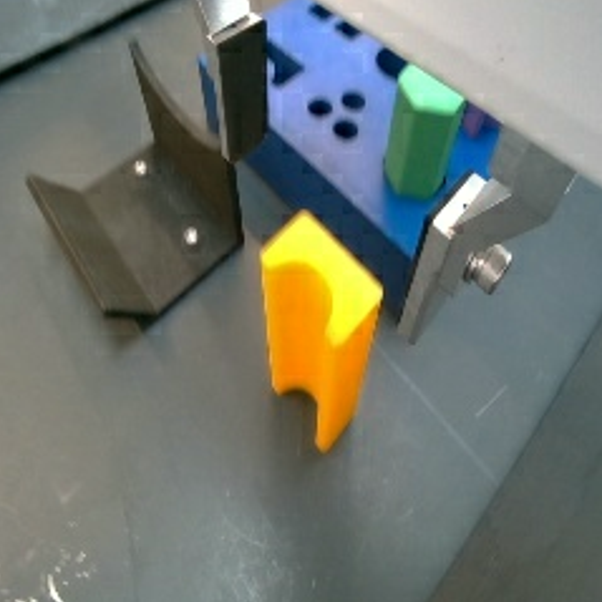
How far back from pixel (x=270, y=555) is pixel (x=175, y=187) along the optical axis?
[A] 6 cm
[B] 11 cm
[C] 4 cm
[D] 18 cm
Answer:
B
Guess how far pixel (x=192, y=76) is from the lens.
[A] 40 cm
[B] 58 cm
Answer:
A
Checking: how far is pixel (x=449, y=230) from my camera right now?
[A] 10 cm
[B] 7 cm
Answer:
A
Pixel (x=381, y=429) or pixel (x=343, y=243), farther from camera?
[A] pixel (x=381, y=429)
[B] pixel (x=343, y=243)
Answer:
B
